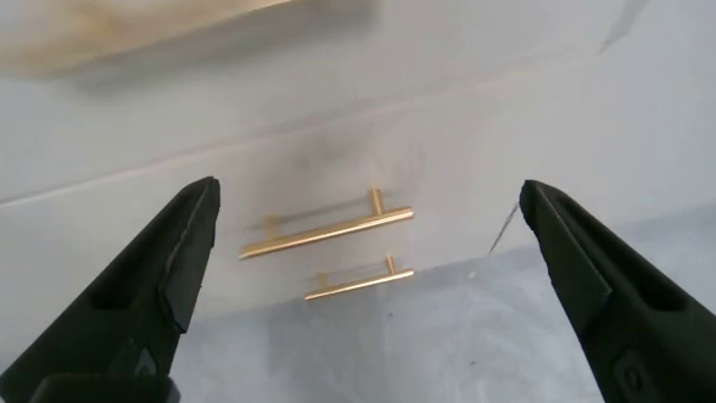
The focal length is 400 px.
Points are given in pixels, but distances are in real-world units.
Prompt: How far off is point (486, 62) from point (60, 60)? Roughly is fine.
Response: Best guess: 20 cm.

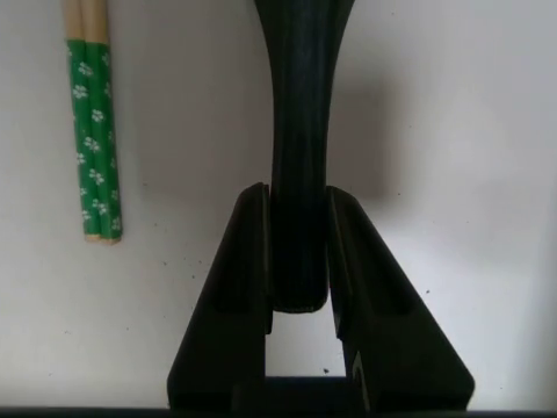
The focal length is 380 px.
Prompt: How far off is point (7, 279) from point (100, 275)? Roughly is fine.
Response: Best guess: 4 cm.

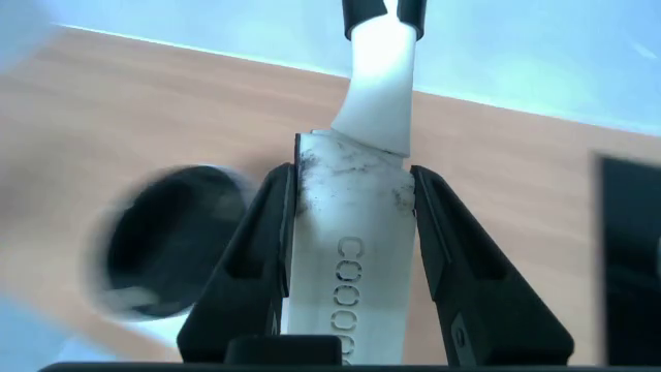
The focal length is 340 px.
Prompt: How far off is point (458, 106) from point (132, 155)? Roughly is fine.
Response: Best guess: 60 cm.

